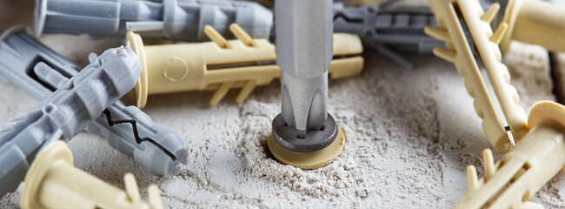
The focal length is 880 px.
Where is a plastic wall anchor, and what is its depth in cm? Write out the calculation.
Location: (223, 64)
Edges: (142, 71), (361, 56)
Apparent size = √((361 - 142)² + (71 - 56)²) = 220 px
Real size ≈ 2.7 cm
Depth = focal length × real size / apparent size = 880 × 2.7 / 220 = 10.8 cm
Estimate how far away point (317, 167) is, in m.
0.101
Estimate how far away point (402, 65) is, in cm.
12.0
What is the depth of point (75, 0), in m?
0.106
